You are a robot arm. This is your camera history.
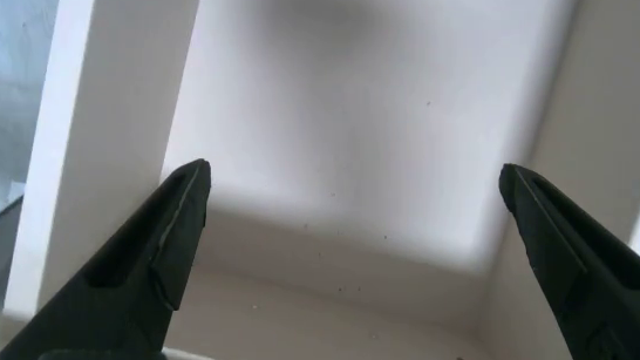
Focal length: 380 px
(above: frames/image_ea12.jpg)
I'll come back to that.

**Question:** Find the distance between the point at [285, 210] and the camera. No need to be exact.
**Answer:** 36cm

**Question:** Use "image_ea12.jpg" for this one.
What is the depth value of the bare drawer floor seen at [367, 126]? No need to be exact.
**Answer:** 34cm

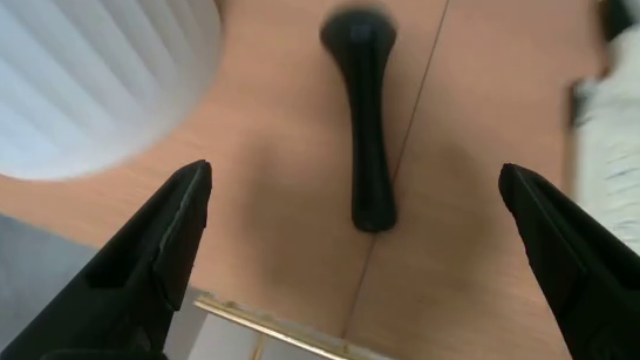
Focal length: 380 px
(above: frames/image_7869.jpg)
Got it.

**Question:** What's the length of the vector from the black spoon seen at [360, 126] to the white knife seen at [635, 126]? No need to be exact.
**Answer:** 14cm

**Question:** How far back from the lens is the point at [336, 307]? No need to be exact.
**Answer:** 16cm

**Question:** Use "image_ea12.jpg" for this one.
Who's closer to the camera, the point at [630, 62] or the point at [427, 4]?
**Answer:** the point at [630, 62]

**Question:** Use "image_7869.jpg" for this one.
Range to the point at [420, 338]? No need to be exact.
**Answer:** 16cm

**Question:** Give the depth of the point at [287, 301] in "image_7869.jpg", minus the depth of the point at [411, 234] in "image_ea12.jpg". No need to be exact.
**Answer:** -19cm

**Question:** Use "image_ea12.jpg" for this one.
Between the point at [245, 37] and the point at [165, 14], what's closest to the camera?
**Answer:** the point at [165, 14]

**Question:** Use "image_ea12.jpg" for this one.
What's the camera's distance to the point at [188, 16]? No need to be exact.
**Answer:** 32cm

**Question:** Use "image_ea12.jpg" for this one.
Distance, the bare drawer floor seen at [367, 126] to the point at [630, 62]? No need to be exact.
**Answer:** 19cm

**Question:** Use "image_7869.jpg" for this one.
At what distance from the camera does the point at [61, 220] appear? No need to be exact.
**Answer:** 19cm

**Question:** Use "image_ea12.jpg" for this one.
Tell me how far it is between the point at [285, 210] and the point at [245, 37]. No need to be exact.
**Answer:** 16cm

